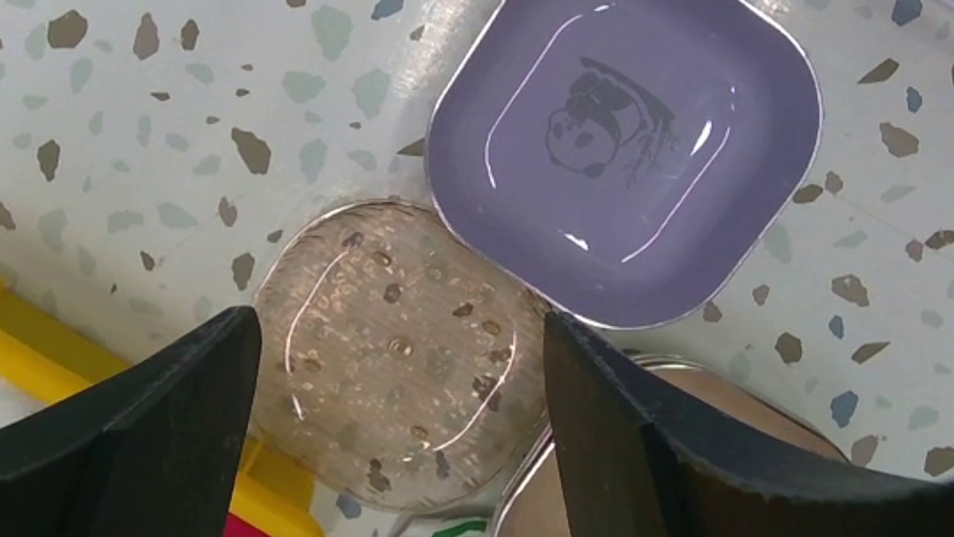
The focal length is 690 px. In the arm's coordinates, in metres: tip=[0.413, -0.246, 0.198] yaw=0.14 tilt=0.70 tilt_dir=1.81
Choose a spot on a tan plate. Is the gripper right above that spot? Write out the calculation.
Tan plate: at (400, 371)
Spot straight below the gripper: (443, 216)
Offset right in the image ≈ -0.024 m
Offset up in the image ≈ -0.083 m
Image right, in the arm's axes = (cos(yaw), sin(yaw)) = (cos(0.14), sin(0.14)) = (0.990, 0.140)
Image up, in the arm's axes = (-sin(yaw), cos(yaw)) = (-0.140, 0.990)
Move = offset right * image right + offset up * image up = -0.024 * (0.990, 0.140) + (-0.083) * (-0.140, 0.990) = (-0.012, -0.086) m
Goal = tip + move = (0.413, -0.246) + (-0.012, -0.086) = (0.401, -0.332) m
Length of the move = sqrt((-0.012)^2 + (-0.086)^2) = 0.087 m
Lined up (within 0.02 m)? 0.087 >= 0.02, so no
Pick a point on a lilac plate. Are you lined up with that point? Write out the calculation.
Lilac plate: at (625, 133)
Spot straight below the gripper: (443, 216)
Offset right in the image ≈ 0.081 m
Offset up in the image ≈ 0.034 m
Image right, in the arm's axes = (cos(yaw), sin(yaw)) = (cos(0.14), sin(0.14)) = (0.990, 0.140)
Image up, in the arm's axes = (-sin(yaw), cos(yaw)) = (-0.140, 0.990)
Move = offset right * image right + offset up * image up = 0.081 * (0.990, 0.140) + 0.034 * (-0.140, 0.990) = (0.075, 0.045) m
Goal = tip + move = (0.413, -0.246) + (0.075, 0.045) = (0.488, -0.201) m
Length of the move = sqrt(0.075^2 + 0.045^2) = 0.087 m
Lined up (within 0.02 m)? 0.087 >= 0.02, so no
